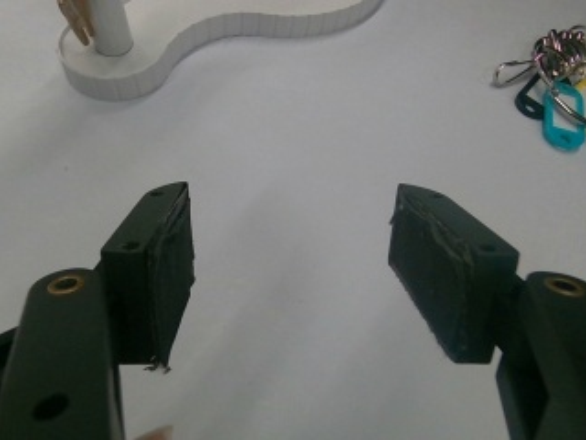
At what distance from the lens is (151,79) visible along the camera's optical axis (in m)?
0.208

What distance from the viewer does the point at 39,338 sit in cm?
5.8

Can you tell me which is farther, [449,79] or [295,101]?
[449,79]

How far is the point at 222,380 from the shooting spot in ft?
0.498

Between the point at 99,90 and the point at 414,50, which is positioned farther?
the point at 414,50

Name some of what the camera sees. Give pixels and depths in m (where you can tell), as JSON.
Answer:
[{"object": "key ring", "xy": [575, 70]}, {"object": "stand", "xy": [145, 70], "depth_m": 0.203}]

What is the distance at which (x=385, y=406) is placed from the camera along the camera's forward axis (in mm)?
157

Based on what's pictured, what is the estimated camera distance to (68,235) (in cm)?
16.9

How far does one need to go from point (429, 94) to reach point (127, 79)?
170mm

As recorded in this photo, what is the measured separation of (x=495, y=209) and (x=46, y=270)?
213 mm

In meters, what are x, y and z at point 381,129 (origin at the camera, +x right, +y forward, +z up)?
(0.048, 0.222, 0.050)

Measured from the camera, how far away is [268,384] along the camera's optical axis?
6.06 inches

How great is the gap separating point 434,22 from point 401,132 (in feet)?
0.337

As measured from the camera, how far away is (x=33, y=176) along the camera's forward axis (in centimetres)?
17.9

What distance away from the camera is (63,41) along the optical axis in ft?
0.669

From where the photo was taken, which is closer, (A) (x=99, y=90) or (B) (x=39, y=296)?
(B) (x=39, y=296)

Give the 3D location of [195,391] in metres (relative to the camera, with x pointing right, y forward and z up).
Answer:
(-0.037, 0.149, -0.065)
